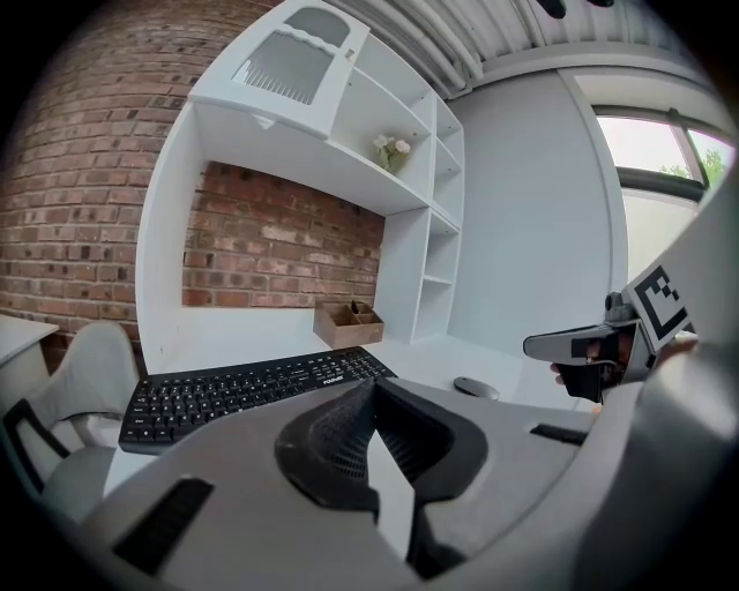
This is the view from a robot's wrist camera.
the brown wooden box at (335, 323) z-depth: 59.7 cm
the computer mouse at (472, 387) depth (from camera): 31.7 cm
